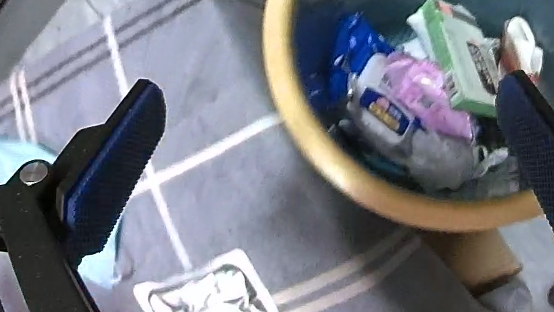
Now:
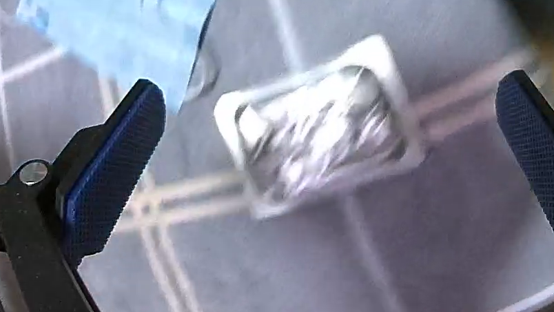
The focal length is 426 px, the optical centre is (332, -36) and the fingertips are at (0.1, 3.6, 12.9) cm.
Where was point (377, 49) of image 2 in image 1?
[242, 256]
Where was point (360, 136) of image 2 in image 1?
out of view
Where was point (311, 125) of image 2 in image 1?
[199, 308]
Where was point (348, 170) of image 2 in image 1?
out of view
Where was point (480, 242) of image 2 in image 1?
out of view
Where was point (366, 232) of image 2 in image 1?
out of view
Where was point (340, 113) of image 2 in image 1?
[220, 300]
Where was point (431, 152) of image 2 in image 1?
out of view
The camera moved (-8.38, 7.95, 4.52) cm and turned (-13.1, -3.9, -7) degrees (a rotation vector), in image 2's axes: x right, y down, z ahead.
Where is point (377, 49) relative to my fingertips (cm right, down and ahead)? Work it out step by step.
Same point in image 1: (242, 256)
Lens distortion: too large to triangulate
Estimated depth ≈ 21.7 cm
Right of the camera = (x - centre x) · depth / focal length = (377 - 332) · 21.7 / 426 = 2.3 cm
Down from the camera = (y - centre y) · depth / focal length = (49 - (-36)) · 21.7 / 426 = 4.3 cm
Offset = (right, down, depth) - fingertips = (2.3, 4.3, 21.7) - (0.1, 3.6, 12.9) = (2.2, 0.7, 8.8) cm
Between the fingers? no
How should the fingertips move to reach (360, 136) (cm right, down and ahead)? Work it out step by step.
Same point in image 1: out of view, so can't triangulate
Estimated depth ≈ 20.3 cm
Right of the camera ≈ 1.5 cm
Down from the camera ≈ 8.7 cm
Offset = (right, down, depth) - fingertips = (1.5, 8.7, 20.3) - (0.1, 3.6, 12.9) = (1.4, 5.1, 7.4) cm
Between the fingers? no
